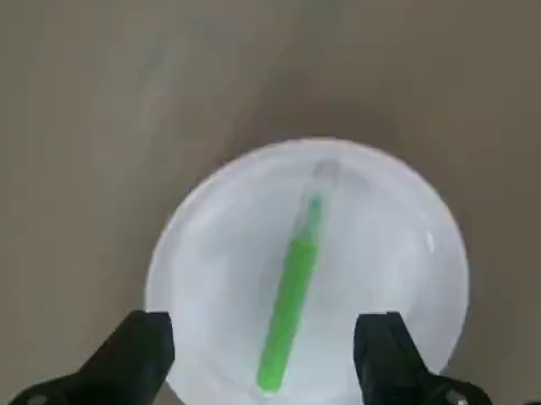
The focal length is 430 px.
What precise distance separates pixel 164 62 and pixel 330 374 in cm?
20.5

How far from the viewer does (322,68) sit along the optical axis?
22.9cm

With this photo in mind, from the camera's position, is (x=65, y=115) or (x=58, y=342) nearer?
(x=65, y=115)

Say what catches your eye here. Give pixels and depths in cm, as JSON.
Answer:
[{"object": "white plate", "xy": [411, 238], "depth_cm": 24.2}, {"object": "green marker", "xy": [291, 303], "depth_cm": 25.0}]

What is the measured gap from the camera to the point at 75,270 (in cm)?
24.1

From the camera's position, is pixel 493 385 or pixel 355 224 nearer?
pixel 355 224

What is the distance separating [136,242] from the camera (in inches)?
9.48

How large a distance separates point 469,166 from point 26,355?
277 millimetres

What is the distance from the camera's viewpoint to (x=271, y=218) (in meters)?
0.238

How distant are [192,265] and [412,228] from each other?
0.415ft

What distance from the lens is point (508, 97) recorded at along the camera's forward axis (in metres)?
0.239

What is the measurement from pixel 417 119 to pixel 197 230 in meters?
0.139

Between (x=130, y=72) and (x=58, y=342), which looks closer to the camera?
(x=130, y=72)

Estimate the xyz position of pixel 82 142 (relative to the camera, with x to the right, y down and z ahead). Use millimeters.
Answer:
(-99, -32, 229)

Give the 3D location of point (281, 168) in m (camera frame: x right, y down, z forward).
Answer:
(0.006, -0.019, 0.230)

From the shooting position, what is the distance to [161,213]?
239 millimetres

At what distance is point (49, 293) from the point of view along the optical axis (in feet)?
0.796

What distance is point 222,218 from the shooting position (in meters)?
0.236
